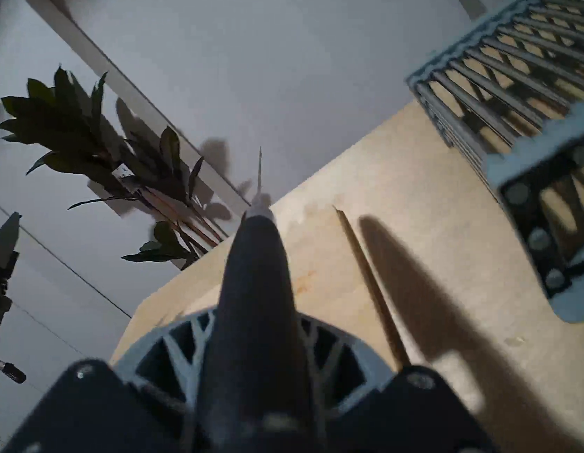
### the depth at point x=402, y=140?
About 0.433m.

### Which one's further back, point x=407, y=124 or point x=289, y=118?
Point x=289, y=118.

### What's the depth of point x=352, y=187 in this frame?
About 0.437m.

